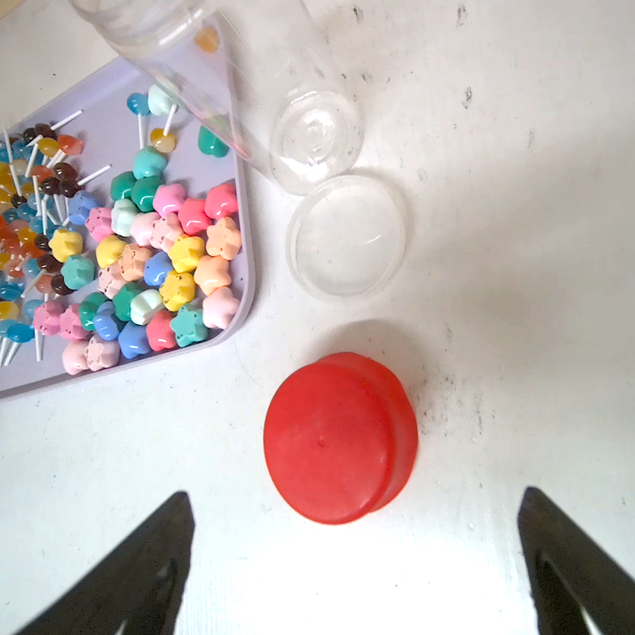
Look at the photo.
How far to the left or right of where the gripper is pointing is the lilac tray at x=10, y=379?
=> left 10.7 inches
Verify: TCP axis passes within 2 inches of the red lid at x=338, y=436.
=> yes
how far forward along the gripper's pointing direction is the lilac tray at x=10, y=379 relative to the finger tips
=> 6.5 inches
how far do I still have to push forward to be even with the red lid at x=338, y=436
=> 2.1 inches
